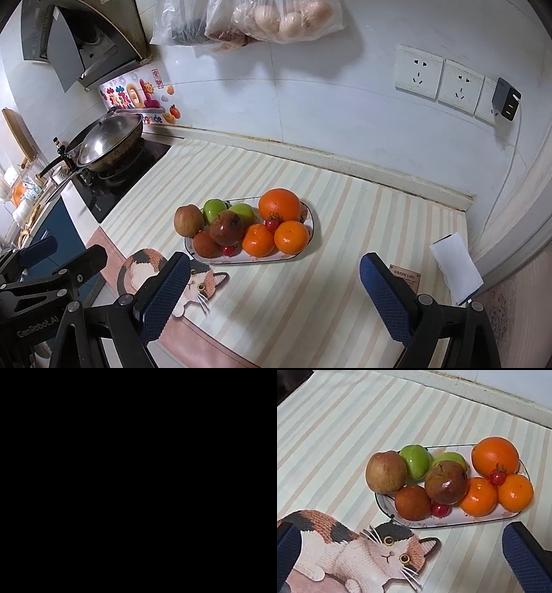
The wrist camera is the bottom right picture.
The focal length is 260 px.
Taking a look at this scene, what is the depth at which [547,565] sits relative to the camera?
8.4 cm

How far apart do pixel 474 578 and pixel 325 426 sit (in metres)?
0.438

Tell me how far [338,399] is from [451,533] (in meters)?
0.418

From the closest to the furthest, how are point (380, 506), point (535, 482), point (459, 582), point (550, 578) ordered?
point (550, 578), point (459, 582), point (380, 506), point (535, 482)

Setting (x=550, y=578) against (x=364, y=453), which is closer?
(x=550, y=578)

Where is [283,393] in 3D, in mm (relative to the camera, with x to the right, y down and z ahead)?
(-355, -233, 604)

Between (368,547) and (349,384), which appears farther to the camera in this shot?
(349,384)

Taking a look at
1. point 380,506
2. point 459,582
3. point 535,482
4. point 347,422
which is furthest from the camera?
point 347,422

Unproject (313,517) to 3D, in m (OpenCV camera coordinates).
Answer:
(-0.177, 0.068, 0.427)

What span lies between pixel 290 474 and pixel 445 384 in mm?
414

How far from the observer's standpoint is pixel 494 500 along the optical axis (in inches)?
15.84

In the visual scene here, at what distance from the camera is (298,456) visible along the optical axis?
49.7cm

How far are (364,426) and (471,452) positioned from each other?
0.770 feet

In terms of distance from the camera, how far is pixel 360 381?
63.2cm

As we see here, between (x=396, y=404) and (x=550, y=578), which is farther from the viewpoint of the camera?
(x=396, y=404)

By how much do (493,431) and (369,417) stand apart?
0.282 meters

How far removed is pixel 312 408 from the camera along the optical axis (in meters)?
0.575

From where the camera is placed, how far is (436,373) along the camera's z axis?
0.586 meters

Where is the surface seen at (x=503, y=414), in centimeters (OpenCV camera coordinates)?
(21.5, -15.7, 57.6)

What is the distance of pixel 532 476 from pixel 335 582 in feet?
1.359

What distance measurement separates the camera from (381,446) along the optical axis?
0.516m

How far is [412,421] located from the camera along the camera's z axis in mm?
556

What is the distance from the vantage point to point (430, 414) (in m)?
0.569
